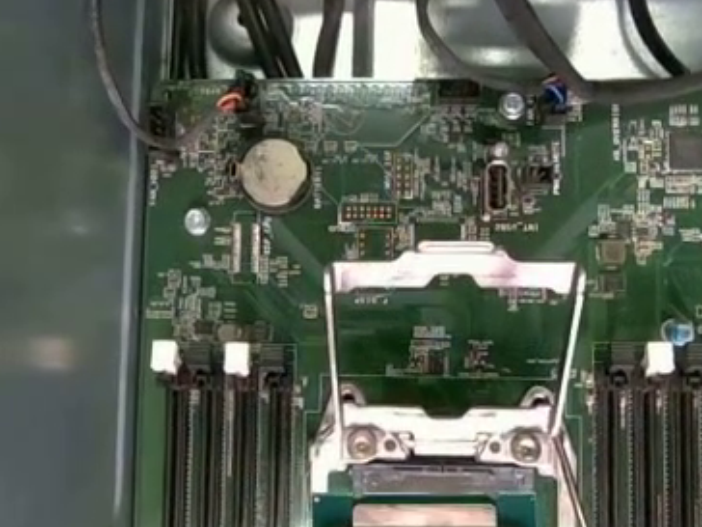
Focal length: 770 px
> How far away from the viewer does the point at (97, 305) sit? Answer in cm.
20.8 cm
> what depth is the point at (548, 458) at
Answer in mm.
215 mm
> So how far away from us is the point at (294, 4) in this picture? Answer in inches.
10.0 in
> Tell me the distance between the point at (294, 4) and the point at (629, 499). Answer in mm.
185 mm
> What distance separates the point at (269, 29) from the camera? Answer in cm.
24.5 cm
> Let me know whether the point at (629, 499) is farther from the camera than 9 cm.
yes
